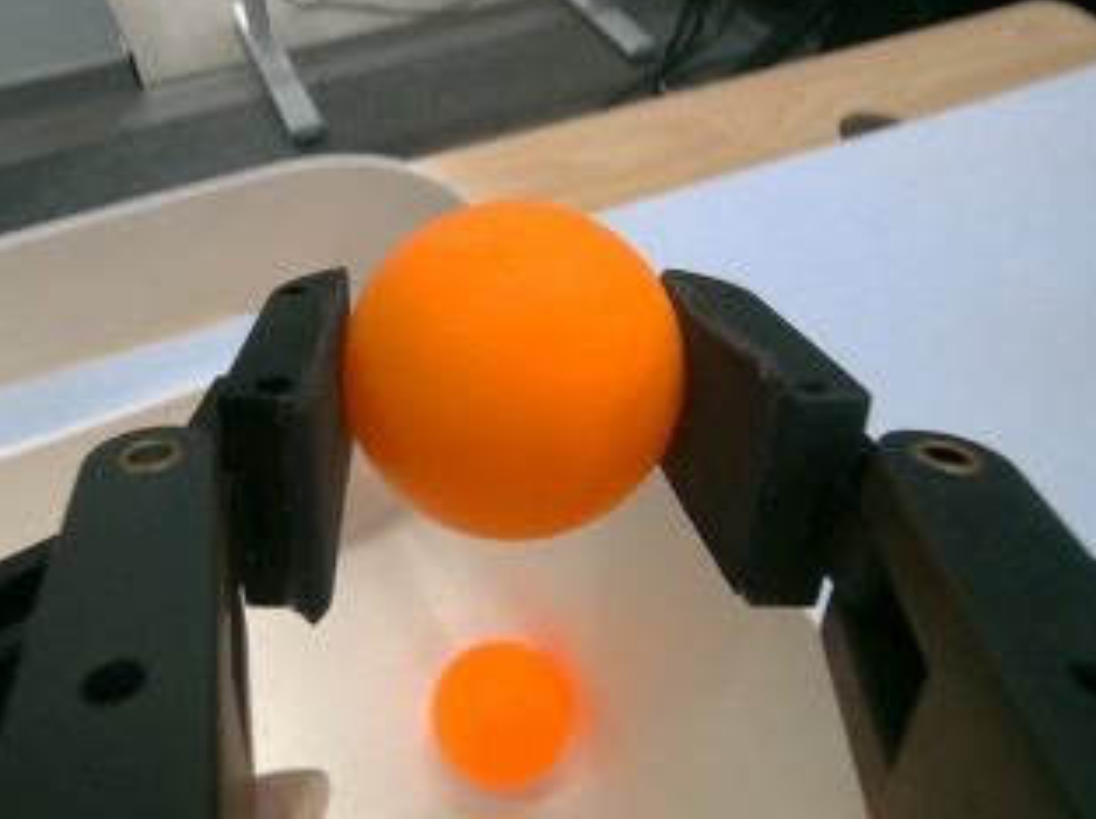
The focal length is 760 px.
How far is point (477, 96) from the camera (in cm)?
167.6
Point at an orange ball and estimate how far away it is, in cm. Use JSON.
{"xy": [502, 701], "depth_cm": 22.8}
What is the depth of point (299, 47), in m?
1.774
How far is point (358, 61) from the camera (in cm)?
174.2
